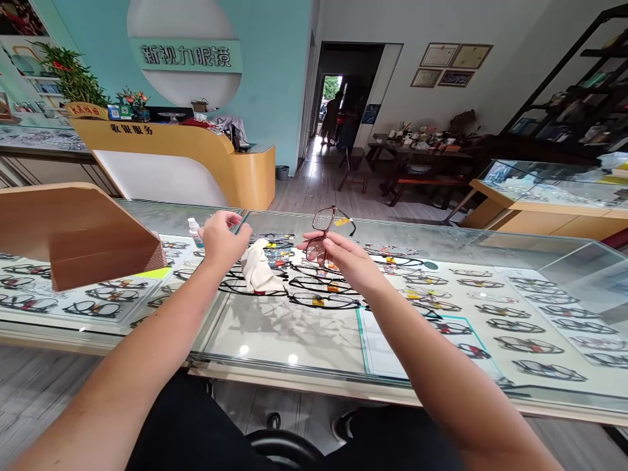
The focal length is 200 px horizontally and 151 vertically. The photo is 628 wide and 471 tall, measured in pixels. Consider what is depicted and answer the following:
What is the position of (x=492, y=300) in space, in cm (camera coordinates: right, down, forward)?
(59.4, 29.4, 77.9)

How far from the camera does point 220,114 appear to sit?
8.641 feet

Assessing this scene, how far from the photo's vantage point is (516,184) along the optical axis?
211.8 cm

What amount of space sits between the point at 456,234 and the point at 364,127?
438.7 cm

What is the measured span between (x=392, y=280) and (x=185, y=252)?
79.8 centimetres

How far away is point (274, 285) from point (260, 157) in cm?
181.5

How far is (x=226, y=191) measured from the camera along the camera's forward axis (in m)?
1.847

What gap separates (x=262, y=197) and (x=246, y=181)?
324 mm

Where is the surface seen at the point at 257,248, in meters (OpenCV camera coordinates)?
(-0.137, 0.042, 0.469)

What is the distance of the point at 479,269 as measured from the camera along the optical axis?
0.913 meters

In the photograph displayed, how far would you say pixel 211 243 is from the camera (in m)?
0.342

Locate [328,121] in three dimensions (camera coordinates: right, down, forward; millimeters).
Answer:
(340, -3881, 5299)

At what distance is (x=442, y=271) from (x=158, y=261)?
0.950 m

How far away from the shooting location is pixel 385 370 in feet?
1.651

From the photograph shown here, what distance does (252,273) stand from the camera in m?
0.403

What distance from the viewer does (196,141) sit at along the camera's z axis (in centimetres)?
149.0

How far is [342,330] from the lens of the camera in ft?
1.893

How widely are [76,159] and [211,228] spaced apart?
3306 millimetres
